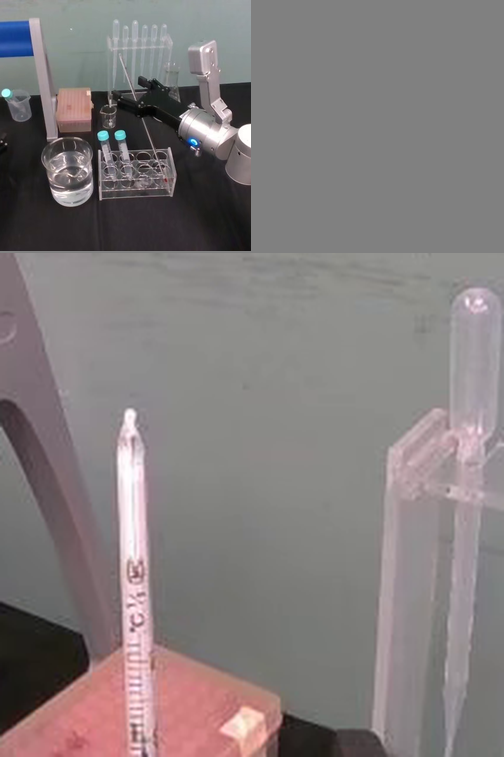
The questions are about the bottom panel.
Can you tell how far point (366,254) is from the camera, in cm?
Looks like 64.5 centimeters.
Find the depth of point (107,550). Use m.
Its depth is about 0.875 meters.
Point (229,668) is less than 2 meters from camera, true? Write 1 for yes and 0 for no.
1
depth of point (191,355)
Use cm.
Approximately 75.1 centimeters.
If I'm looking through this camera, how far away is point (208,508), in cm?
Point (208,508) sits about 80.5 centimeters away.
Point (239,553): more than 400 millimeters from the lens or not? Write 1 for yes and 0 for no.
1
